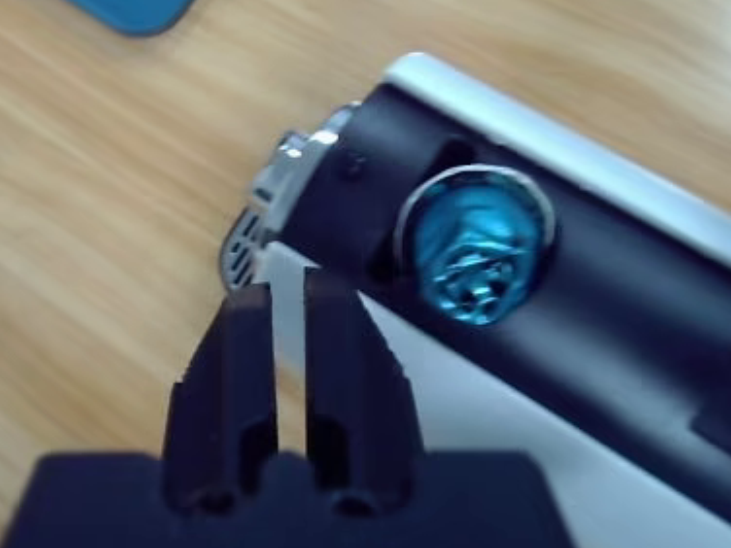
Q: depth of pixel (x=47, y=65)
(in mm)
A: I'd estimate 388 mm.
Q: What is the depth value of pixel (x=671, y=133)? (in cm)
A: The depth is 38.4 cm.
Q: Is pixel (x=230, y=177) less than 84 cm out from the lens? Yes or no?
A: Yes.
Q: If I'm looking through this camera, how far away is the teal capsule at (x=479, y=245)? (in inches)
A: 5.3 in or so.
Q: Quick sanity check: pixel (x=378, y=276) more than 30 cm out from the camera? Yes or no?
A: No.
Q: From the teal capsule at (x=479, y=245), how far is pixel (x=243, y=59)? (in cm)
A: roughly 31.1 cm
